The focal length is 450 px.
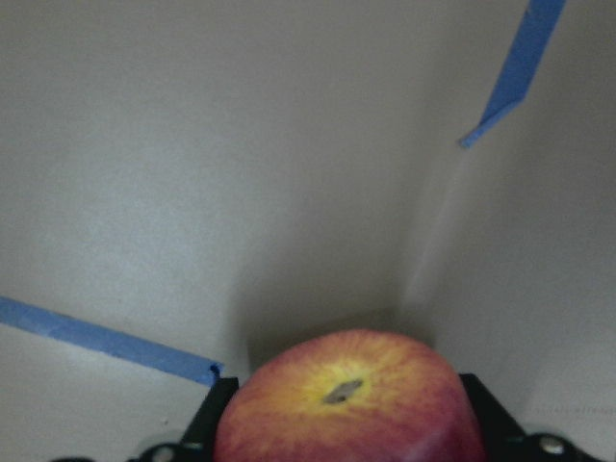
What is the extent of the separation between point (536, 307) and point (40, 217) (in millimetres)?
164

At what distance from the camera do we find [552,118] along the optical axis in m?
0.134

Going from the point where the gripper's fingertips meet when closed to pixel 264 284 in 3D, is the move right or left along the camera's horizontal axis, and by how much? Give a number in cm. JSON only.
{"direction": "left", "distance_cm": 2.7}

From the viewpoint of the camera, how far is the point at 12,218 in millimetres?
143

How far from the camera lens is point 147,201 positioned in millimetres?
141

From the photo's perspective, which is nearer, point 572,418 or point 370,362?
point 370,362

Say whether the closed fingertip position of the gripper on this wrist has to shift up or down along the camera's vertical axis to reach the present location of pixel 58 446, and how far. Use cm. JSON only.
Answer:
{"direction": "down", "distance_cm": 2.0}

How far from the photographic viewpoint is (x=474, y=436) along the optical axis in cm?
11.6

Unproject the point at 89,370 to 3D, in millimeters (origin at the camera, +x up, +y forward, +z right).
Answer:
(-48, 154, -76)

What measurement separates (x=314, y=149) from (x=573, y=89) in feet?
0.258

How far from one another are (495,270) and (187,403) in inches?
4.49

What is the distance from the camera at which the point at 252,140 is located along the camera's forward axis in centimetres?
13.7

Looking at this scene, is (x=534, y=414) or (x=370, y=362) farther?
(x=534, y=414)

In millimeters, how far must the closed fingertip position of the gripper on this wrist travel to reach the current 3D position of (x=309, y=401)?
47

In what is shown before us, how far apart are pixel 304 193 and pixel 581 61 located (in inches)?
3.55

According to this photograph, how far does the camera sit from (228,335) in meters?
0.151

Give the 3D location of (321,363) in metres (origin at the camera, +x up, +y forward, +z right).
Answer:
(-0.038, 0.129, 0.004)

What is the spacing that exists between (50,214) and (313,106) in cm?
9.0

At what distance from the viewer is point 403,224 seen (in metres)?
0.141

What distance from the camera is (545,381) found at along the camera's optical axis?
153mm

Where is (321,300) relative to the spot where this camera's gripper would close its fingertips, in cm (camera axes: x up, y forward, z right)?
(3.5, -1.3, -0.8)

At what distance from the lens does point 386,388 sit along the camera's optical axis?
11.6cm

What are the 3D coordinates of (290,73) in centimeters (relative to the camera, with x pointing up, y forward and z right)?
(4.7, 13.2, -0.6)

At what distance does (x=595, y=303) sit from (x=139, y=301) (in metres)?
0.151
